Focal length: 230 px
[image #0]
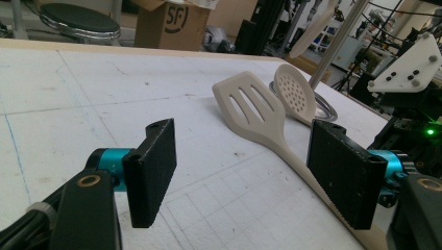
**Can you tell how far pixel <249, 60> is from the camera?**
57.8 cm

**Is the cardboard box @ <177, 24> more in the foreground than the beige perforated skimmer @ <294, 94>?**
No

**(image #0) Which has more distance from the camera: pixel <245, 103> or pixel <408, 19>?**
Pixel <408, 19>

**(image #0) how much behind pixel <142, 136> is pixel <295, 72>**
18.8 cm

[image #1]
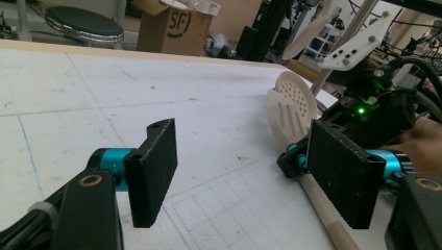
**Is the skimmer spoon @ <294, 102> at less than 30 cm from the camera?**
No

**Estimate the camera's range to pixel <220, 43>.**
246.7 cm

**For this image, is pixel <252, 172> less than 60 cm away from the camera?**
Yes

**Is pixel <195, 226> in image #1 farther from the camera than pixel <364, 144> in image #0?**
No

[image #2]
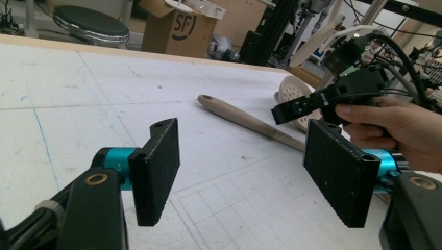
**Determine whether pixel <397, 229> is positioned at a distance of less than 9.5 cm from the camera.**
Yes

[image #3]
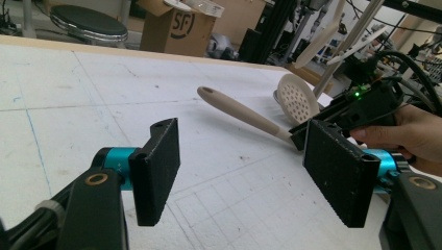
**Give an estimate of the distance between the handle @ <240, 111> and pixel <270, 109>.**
13.2 cm

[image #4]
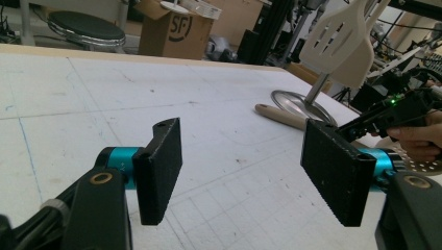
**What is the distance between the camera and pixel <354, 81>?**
39.4 cm

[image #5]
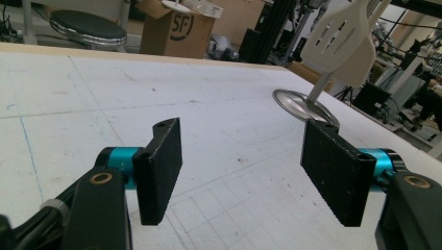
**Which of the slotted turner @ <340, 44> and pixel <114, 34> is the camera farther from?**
Pixel <114, 34>

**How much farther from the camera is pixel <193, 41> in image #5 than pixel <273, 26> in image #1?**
48.7 cm

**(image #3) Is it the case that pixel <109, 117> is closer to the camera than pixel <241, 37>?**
Yes

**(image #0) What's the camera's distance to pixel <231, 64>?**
48.9 cm

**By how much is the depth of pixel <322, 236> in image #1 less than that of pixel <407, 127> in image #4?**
12.9 cm

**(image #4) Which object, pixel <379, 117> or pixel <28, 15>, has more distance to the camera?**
Pixel <28, 15>

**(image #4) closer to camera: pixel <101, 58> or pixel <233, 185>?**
Pixel <233, 185>

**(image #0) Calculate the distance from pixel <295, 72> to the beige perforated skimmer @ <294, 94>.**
4.4 cm

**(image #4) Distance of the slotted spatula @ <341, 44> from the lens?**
37.0 cm

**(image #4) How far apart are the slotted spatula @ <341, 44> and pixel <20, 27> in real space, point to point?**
210.8 cm

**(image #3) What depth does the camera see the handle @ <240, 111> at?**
28.9 cm

